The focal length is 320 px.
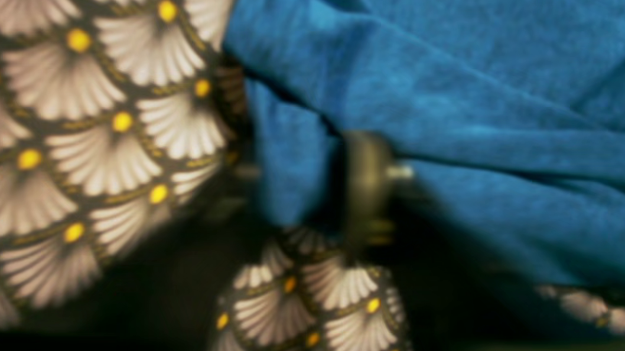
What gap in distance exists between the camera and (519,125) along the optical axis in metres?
0.117

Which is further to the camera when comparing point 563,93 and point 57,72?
point 563,93

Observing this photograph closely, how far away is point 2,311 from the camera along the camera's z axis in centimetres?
10.5

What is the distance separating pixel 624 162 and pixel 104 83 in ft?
0.619

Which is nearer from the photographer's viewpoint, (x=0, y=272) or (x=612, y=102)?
(x=0, y=272)

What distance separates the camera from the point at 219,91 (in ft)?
0.374

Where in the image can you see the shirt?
(459, 104)

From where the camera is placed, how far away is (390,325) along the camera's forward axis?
0.140 m

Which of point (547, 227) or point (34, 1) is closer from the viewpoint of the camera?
point (34, 1)

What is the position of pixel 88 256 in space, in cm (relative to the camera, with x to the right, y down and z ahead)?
(-7.7, 2.8, 11.0)

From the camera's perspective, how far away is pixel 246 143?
11.5cm

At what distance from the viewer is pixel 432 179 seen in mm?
112

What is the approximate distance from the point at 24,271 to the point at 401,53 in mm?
146

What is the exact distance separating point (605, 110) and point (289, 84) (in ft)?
0.413

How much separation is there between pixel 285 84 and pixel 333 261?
7.4 cm

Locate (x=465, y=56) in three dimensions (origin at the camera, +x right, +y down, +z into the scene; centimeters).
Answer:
(5.6, -4.3, 11.6)

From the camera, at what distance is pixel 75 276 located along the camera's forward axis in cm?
11.0

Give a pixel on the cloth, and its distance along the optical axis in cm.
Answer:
(75, 104), 10.3 cm

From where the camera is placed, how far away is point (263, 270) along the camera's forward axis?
0.125m
